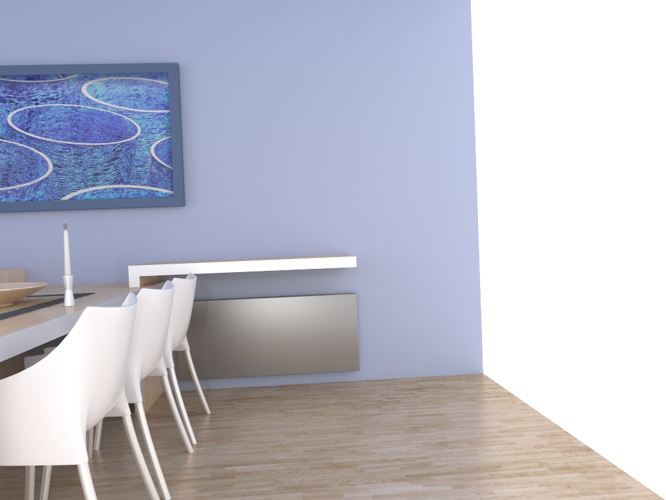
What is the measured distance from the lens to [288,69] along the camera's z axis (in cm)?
376

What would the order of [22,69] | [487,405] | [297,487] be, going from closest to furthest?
[297,487], [487,405], [22,69]

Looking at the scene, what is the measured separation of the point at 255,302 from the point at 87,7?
2155 mm

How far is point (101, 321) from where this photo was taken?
64.0 inches

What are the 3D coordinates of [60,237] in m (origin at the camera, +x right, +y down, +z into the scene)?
(-1.74, -0.08, 3.67)

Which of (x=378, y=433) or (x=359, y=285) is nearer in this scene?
(x=378, y=433)

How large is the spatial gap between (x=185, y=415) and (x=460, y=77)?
2711mm

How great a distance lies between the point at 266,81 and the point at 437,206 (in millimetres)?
1389

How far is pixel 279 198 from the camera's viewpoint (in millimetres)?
3772

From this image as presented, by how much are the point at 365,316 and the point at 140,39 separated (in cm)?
230

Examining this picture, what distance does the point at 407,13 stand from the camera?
3811mm

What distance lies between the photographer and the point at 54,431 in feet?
5.14

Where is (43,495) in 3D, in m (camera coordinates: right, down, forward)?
(-1.07, 0.91, 2.13)

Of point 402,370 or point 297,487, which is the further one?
point 402,370

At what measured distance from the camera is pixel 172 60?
3706mm

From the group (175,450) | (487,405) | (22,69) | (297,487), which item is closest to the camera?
(297,487)

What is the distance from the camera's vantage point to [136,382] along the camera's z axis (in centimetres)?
218

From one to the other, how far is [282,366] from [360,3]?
7.95 feet

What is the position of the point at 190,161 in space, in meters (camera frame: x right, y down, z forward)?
(-0.92, -0.57, 3.73)

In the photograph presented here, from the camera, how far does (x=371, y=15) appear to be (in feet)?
12.4

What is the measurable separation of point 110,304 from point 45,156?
5.14ft

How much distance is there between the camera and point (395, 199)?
3.83 metres

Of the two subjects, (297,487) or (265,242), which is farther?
(265,242)
